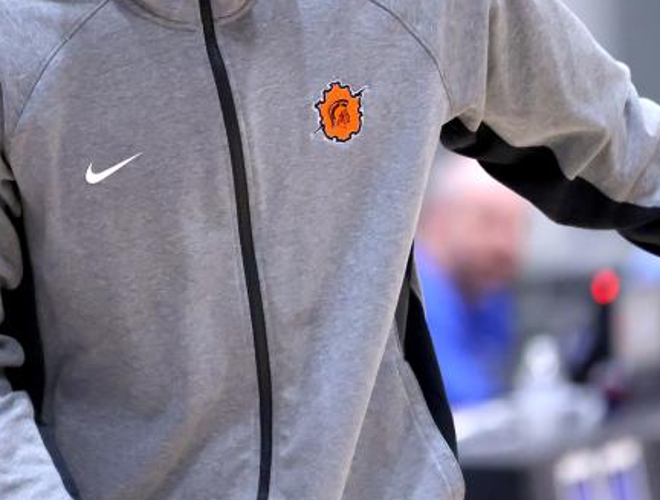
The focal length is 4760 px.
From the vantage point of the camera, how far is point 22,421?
453 cm

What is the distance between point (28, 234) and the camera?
183 inches

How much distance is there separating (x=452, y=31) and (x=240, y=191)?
38 centimetres

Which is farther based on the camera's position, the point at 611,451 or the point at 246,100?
the point at 611,451

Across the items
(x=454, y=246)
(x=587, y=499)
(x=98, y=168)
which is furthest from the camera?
(x=454, y=246)

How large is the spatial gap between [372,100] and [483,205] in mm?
5641

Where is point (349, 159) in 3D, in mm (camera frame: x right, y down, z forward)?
(19, -89, 4679)

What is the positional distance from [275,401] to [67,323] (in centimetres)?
23

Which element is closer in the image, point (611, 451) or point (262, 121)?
point (262, 121)

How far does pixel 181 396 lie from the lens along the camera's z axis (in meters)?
4.58

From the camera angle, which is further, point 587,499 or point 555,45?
point 587,499

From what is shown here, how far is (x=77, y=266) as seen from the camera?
4600 mm

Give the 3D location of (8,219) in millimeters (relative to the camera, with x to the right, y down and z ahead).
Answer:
(-310, -30, 4605)

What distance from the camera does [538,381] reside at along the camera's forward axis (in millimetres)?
9686

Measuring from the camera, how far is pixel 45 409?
4.75 metres

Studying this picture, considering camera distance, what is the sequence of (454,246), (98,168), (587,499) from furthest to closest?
(454,246) > (587,499) > (98,168)

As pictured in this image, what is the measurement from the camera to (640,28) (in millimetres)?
23257

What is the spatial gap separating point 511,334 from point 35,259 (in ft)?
20.4

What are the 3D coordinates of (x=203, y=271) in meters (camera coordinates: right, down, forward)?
(-0.12, 0.02, 4.56)

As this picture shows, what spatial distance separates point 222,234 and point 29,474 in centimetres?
31

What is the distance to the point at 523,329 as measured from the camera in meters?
12.9

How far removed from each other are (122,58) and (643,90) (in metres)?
18.3

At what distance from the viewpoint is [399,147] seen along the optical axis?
473 centimetres
